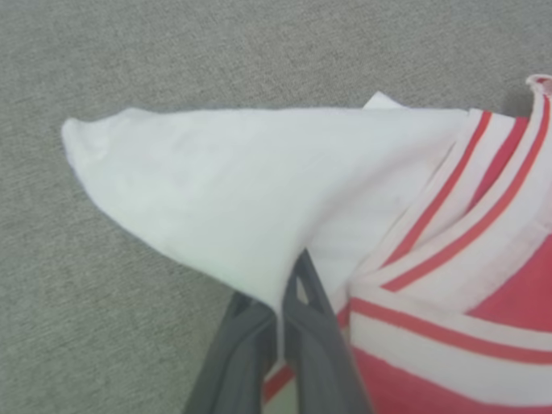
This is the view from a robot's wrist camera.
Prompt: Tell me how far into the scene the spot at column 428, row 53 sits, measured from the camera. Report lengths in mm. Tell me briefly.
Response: Depth: 197 millimeters.

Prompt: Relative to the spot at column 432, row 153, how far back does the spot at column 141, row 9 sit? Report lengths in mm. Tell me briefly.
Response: I'd say 54 millimeters.

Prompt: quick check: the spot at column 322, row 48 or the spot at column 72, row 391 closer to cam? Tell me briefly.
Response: The nearer one is the spot at column 72, row 391.

